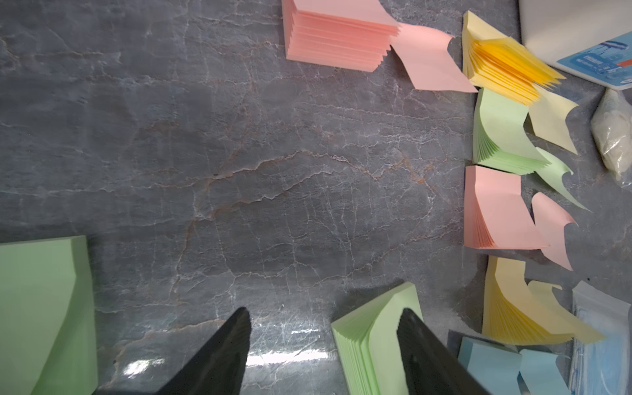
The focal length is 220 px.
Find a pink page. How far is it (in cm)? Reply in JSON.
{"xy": [551, 217], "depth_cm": 27.3}
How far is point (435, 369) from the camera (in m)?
0.060
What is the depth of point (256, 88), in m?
0.152
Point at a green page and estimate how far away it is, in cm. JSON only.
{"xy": [60, 283], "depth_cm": 10.1}
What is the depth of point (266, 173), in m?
0.151
